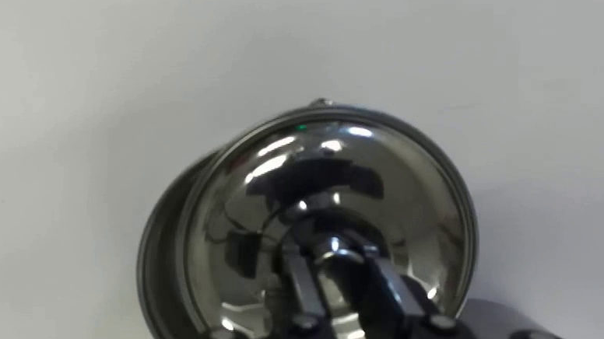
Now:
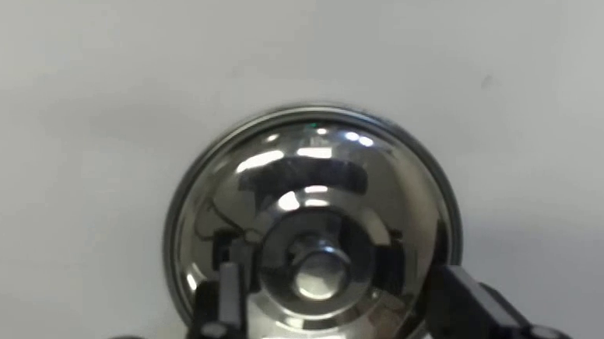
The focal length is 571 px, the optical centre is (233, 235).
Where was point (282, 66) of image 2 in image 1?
out of view
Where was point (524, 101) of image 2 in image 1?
out of view
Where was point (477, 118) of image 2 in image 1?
out of view
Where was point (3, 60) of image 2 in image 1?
out of view
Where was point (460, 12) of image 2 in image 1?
out of view
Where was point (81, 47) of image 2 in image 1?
out of view
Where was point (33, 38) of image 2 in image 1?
out of view
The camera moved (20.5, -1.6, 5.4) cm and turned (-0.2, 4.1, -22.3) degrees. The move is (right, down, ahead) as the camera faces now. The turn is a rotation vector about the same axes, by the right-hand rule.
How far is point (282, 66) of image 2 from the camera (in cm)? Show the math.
Same point in image 1: out of view, so can't triangulate
Estimated depth ≈ 17.1 cm
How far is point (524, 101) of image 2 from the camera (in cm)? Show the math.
Same point in image 1: out of view, so can't triangulate
Estimated depth ≈ 17.3 cm
